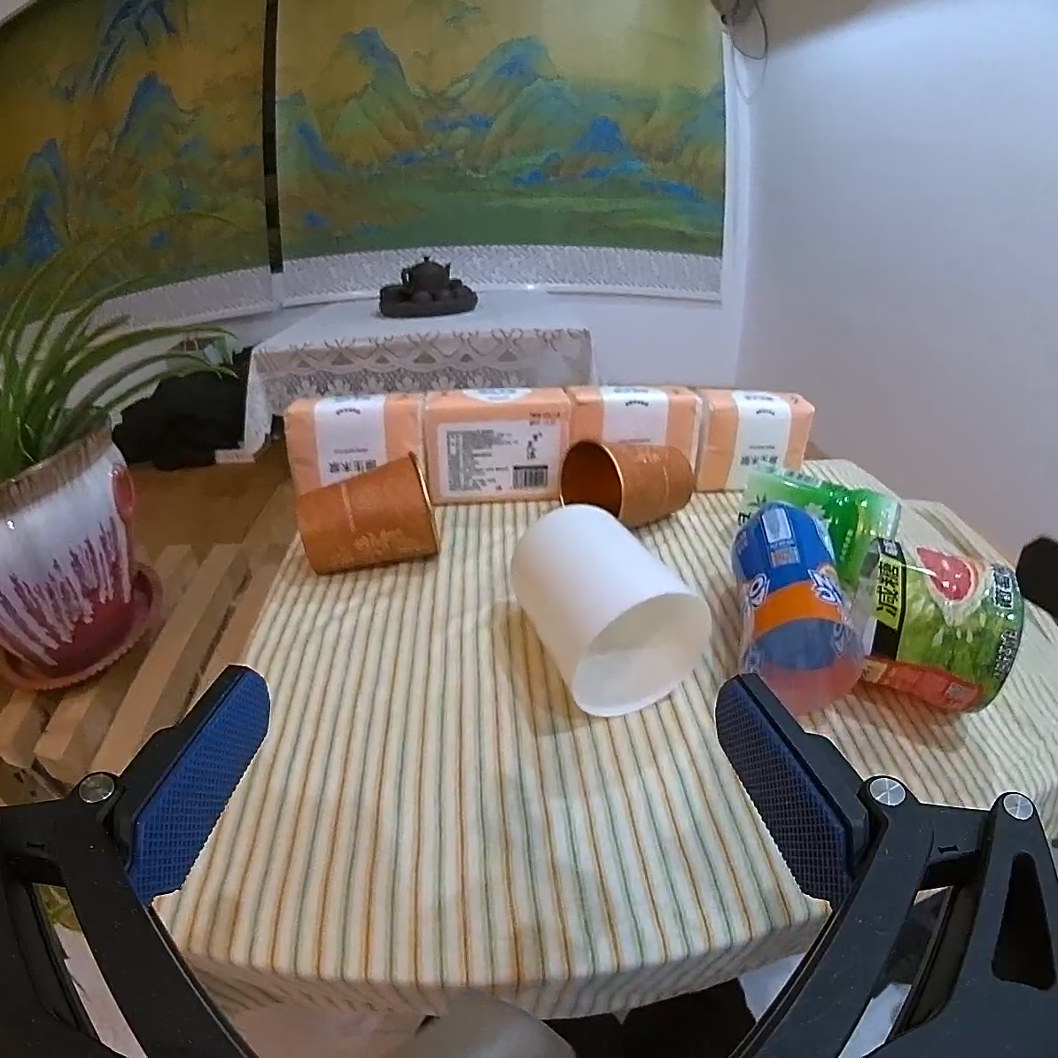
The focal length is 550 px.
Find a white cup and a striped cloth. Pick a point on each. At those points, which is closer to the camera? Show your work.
White cup: at (621, 627), depth ≈ 22.1 cm
Striped cloth: at (429, 828), depth ≈ 19.7 cm
Comparison: 19.7 < 22.1
Answer: striped cloth
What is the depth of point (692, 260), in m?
1.61
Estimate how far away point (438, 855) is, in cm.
18.6
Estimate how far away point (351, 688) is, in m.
0.27
